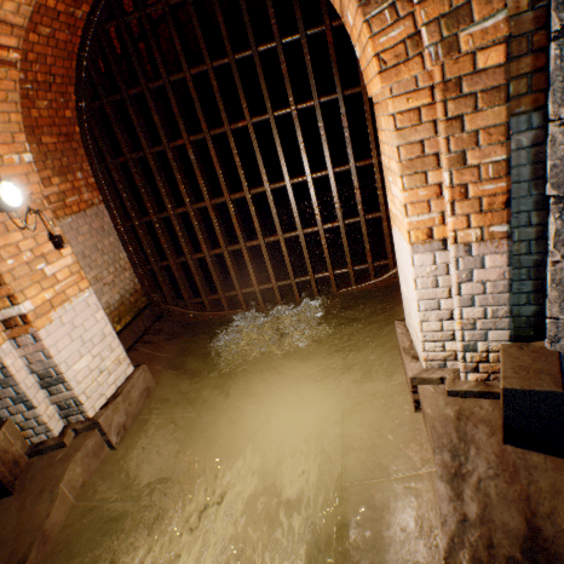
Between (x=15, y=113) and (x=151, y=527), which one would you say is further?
(x=15, y=113)

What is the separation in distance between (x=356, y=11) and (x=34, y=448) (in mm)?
4371

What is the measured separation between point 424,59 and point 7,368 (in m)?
3.97

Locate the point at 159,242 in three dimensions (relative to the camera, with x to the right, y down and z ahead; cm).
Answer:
(-223, -67, 729)

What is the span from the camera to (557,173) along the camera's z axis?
2070 mm

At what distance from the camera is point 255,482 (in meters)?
3.23

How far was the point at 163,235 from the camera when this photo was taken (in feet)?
20.1

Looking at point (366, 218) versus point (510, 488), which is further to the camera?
point (366, 218)

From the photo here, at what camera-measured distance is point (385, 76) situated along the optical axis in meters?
2.43

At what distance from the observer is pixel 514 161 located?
7.55ft

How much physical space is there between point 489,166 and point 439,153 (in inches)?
13.2

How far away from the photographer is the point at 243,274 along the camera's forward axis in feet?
27.9

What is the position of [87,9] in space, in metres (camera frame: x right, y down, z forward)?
(-2.28, -3.17, 5.05)

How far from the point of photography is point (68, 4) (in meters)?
4.75

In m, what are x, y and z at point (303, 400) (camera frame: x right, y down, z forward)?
(0.24, 1.31, 4.13)

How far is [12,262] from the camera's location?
3.48 meters

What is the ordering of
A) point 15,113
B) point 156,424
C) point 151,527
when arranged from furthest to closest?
point 156,424 > point 15,113 > point 151,527

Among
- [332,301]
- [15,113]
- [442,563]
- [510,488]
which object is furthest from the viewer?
[332,301]

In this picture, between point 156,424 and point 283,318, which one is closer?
point 156,424

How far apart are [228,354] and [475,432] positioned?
3631 millimetres

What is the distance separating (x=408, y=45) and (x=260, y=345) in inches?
162

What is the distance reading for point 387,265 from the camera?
5.99 meters

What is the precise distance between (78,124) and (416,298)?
5128 millimetres
